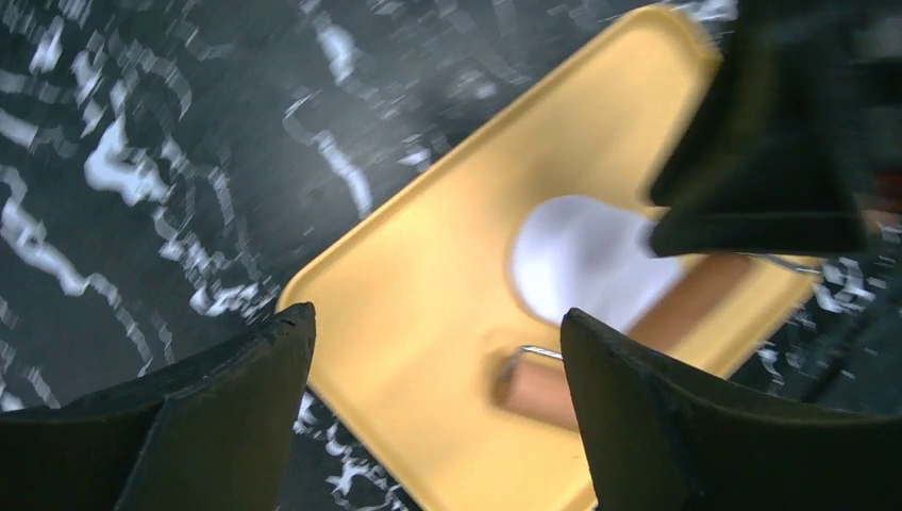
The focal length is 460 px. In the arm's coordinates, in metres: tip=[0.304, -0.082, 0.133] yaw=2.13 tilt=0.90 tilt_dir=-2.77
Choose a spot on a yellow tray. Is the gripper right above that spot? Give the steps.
Yellow tray: pixel (423, 318)
Going straight down, the gripper lands at: (390, 291)
Gap right in the picture ≈ 0.019 m
Gap up in the picture ≈ -0.015 m
Picture right, in the arm's axes = (cos(yaw), sin(yaw)) = (cos(2.13), sin(2.13)) = (-0.531, 0.848)
Picture up, in the arm's axes = (-sin(yaw), cos(yaw)) = (-0.848, -0.531)
Move = gap right · picture right + gap up · picture up = 0.019 · (-0.531, 0.848) + (-0.015) · (-0.848, -0.531) = (0.003, 0.024) m
Target = tip + move = (0.304, -0.082) + (0.003, 0.024) = (0.307, -0.058) m
Distance to move = √(0.003² + 0.024²) = 0.024 m
Lined up (within 0.02 m)? 0.024 ≥ 0.02, so no
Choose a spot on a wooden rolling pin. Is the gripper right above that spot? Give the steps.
Wooden rolling pin: pixel (531, 389)
Going straight down, the gripper lands at: (390, 291)
Gap right in the picture ≈ 0.072 m
Gap up in the picture ≈ -0.051 m
Picture right, in the arm's axes = (cos(yaw), sin(yaw)) = (cos(2.13), sin(2.13)) = (-0.531, 0.848)
Picture up, in the arm's axes = (-sin(yaw), cos(yaw)) = (-0.848, -0.531)
Move = gap right · picture right + gap up · picture up = 0.072 · (-0.531, 0.848) + (-0.051) · (-0.848, -0.531) = (0.005, 0.088) m
Target = tip + move = (0.304, -0.082) + (0.005, 0.088) = (0.309, 0.006) m
Distance to move = √(0.005² + 0.088²) = 0.088 m
Lined up (within 0.02 m)? 0.088 ≥ 0.02, so no
